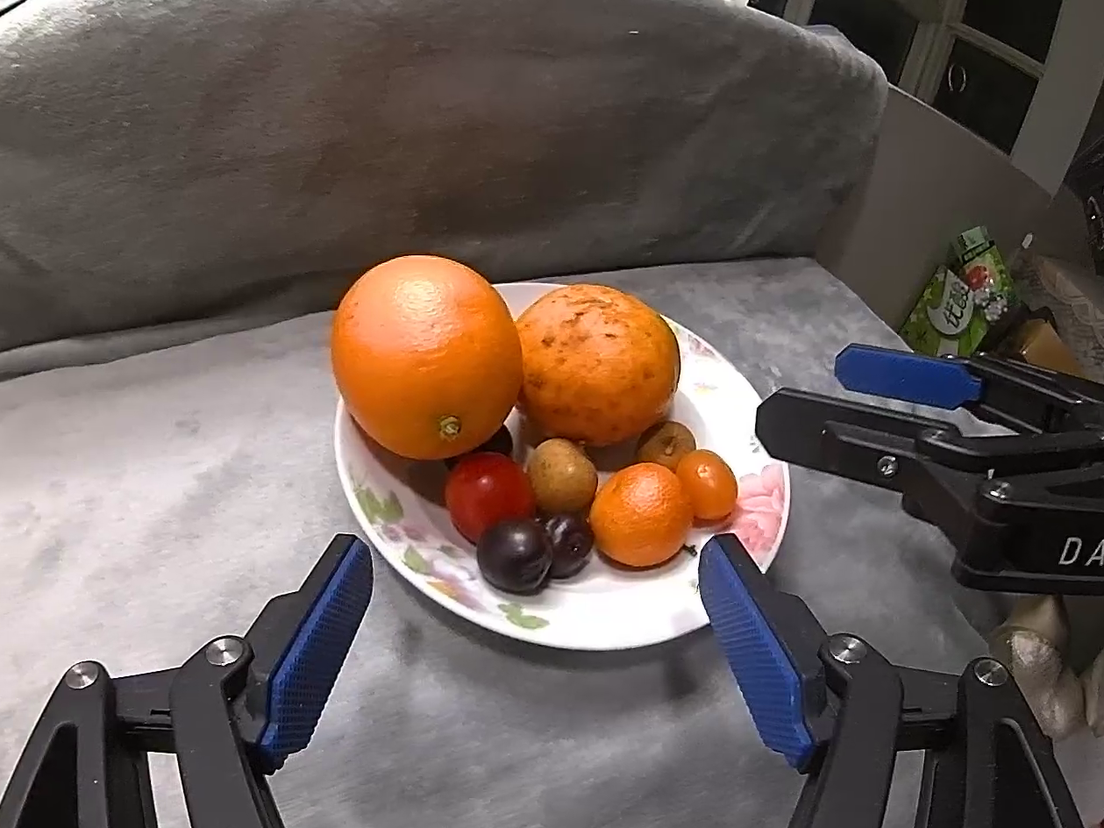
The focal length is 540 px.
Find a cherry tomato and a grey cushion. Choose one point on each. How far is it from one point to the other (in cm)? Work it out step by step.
Cherry tomato: at (485, 490), depth ≈ 17.5 cm
Grey cushion: at (485, 795), depth ≈ 12.8 cm
Difference across the image ≈ 8.8 cm
Depth difference = 17.5 − 12.8 = 4.7 cm
Total distance = √(difference across the image² + depth difference²) = √(8.8² + 4.7²) = 10.0 cm
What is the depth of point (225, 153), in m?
0.186
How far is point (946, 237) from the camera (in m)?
0.546
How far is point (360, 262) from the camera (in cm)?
26.4
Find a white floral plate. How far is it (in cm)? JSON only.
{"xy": [607, 610], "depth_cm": 16.0}
